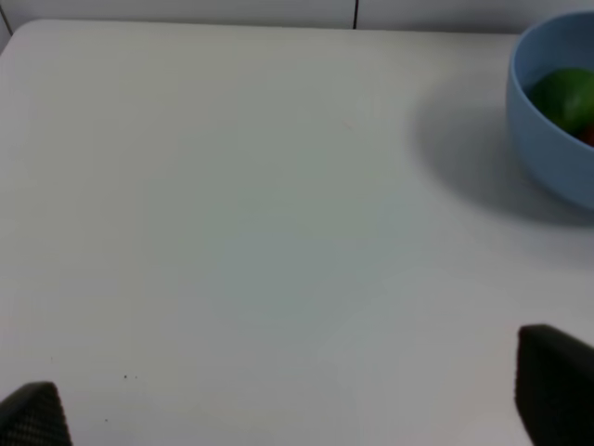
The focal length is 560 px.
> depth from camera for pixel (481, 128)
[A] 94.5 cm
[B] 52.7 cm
[B]
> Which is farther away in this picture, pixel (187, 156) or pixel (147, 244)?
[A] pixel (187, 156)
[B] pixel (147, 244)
[A]
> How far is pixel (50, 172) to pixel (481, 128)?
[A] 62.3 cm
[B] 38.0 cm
[B]
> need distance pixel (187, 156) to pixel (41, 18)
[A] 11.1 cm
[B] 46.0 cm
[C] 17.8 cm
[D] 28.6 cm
[D]
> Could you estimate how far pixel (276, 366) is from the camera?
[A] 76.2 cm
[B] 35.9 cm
[B]
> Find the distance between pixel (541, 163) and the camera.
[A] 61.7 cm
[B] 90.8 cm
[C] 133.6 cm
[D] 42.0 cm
[D]
